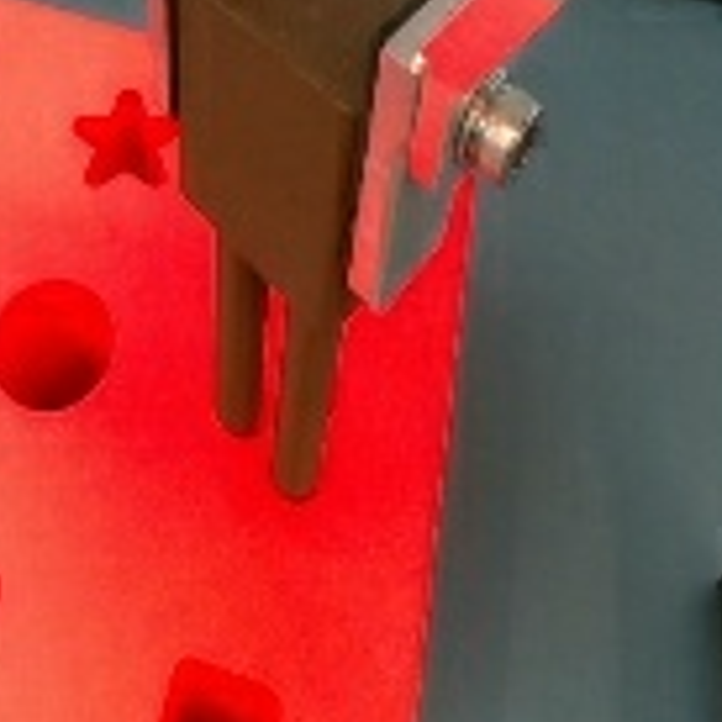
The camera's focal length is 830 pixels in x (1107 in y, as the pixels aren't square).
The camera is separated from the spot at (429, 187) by 121 mm.
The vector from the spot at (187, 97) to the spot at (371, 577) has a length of 108 mm.
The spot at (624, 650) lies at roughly 268 mm from the camera.
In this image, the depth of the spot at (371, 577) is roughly 210 mm.
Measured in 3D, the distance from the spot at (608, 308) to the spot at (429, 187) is 226 mm.
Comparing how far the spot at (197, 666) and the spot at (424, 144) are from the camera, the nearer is the spot at (424, 144).
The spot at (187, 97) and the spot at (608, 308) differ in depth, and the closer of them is the spot at (187, 97).
